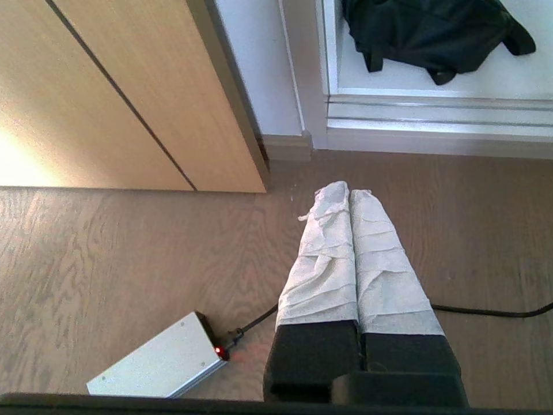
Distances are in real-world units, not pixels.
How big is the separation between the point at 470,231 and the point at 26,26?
2.430 ft

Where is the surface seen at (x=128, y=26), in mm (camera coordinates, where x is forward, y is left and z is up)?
(441, 167, 206)

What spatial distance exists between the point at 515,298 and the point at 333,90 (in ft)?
1.74

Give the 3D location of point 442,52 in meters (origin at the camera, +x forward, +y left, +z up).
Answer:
(0.715, -0.329, 0.308)

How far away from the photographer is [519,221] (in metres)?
0.67

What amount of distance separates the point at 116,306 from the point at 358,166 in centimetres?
55.2

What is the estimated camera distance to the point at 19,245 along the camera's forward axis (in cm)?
82.6

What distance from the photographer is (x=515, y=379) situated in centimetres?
56.6

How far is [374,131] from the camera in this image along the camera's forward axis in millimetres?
744

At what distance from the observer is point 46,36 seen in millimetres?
471

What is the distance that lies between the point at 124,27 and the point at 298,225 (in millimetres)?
444

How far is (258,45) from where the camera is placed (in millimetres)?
568

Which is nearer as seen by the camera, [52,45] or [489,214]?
[52,45]

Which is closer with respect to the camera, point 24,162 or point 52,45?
point 52,45

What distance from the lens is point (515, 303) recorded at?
61.3 centimetres

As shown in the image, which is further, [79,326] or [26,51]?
[79,326]

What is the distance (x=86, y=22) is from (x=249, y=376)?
0.56 metres

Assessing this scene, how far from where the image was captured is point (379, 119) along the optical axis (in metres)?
0.75

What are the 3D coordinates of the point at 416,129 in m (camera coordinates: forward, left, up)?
(0.724, -0.280, 0.155)

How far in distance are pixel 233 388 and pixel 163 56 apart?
1.709ft

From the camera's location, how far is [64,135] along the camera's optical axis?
660 millimetres
